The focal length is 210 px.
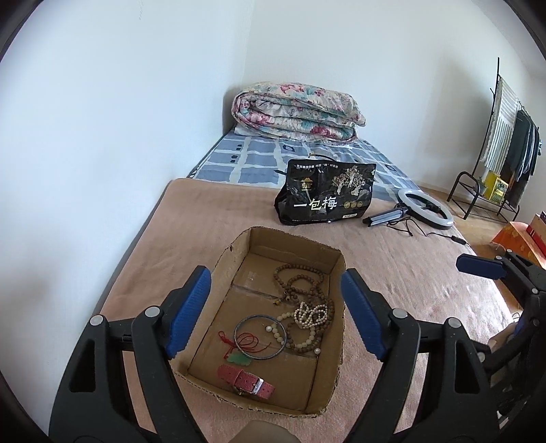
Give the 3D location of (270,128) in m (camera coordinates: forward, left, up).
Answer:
(1.070, 0.020, 0.463)

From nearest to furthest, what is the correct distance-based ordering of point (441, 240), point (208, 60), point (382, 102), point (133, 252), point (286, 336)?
1. point (286, 336)
2. point (133, 252)
3. point (441, 240)
4. point (208, 60)
5. point (382, 102)

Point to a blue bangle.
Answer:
(255, 316)

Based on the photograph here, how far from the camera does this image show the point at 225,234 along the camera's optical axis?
0.418 m

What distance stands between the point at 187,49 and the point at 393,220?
30.67 inches

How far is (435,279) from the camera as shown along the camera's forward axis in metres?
0.365

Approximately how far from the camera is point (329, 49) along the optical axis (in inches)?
45.19

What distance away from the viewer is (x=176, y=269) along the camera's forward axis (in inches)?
12.92

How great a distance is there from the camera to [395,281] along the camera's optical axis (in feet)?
1.185

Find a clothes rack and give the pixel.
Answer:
(505, 146)

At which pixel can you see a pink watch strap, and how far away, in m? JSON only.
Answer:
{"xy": [244, 377], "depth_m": 0.160}

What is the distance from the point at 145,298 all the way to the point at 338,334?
28.4 cm

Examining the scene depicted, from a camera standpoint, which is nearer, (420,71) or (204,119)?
(204,119)

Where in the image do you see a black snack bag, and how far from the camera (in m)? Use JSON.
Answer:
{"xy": [327, 194], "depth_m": 0.466}

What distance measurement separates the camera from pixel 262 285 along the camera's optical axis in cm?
32.3

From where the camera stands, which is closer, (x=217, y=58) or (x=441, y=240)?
(x=441, y=240)

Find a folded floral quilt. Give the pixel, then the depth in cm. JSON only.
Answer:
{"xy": [297, 112], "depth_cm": 103.6}

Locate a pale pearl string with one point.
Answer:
(311, 312)

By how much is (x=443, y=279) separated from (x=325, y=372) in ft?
1.271

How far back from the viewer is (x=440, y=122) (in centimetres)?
138.0

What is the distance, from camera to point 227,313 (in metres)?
0.275

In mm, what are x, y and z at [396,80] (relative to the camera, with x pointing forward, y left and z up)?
(1237, -993, 1087)

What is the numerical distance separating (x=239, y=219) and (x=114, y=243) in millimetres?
274
